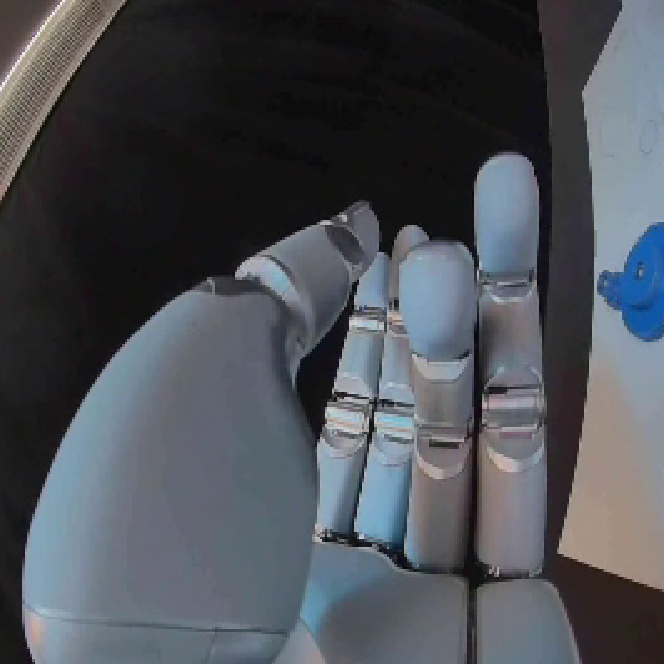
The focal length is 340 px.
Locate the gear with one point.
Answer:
[650, 278]

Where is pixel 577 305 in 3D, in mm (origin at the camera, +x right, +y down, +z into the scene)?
(229, -20, 271)

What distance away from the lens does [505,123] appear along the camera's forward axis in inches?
29.73

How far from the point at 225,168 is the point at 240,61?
0.338 metres

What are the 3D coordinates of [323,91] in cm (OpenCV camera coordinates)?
(-1.1, -50.5, 80.4)

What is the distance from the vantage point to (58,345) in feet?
2.233

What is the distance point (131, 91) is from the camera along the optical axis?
0.878 meters

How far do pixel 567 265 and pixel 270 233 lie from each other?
0.570m

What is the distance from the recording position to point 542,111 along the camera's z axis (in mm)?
753

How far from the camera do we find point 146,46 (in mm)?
937

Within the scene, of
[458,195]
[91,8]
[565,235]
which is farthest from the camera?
[91,8]

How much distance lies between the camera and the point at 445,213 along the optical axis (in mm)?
705

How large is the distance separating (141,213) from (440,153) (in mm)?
749

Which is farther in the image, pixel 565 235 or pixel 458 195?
pixel 458 195

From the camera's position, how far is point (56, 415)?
2.102 ft

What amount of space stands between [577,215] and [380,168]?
20.07 inches

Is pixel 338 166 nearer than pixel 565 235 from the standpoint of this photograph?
No

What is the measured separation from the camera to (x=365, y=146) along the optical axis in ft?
2.479
